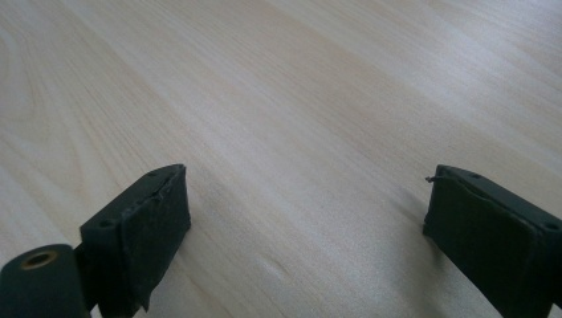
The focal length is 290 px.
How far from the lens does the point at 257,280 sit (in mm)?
93

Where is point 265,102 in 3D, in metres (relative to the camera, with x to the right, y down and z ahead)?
(-0.006, -0.025, 0.127)

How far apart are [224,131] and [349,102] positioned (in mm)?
56

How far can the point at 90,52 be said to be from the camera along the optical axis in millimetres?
143

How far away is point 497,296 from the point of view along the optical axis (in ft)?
0.206

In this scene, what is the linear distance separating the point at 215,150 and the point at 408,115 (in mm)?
83

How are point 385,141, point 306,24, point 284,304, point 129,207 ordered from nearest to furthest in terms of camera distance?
point 129,207
point 284,304
point 385,141
point 306,24

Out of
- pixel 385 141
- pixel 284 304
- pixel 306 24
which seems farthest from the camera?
pixel 306 24

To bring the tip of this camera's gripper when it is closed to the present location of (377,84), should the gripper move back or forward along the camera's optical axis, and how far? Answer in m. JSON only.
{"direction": "forward", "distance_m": 0.020}

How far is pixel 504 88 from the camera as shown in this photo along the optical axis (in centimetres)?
13.1

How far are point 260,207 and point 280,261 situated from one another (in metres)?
0.020

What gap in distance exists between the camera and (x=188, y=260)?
0.096m

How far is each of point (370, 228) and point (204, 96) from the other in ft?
0.292

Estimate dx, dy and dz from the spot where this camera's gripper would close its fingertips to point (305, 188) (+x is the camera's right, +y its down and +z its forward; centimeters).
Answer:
(0.1, 0.5, -0.4)

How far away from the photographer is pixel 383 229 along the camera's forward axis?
10.1 centimetres

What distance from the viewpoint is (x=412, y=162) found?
11.3 centimetres

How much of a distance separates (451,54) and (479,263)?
112 millimetres

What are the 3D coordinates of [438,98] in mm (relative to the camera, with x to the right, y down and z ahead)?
(70, -27, 128)

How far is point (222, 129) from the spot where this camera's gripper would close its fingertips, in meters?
0.039

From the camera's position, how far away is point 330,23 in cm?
15.3

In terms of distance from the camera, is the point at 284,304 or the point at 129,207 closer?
the point at 129,207

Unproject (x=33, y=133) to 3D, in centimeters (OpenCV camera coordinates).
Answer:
(-10.4, -1.1, 12.1)

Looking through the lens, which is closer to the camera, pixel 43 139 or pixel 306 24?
pixel 43 139

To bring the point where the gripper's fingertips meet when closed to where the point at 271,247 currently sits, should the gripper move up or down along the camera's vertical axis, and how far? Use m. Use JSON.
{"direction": "down", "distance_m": 0.024}

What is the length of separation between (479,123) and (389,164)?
4.6 centimetres

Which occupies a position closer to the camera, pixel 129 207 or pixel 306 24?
pixel 129 207

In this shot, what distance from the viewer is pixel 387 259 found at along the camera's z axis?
96 mm
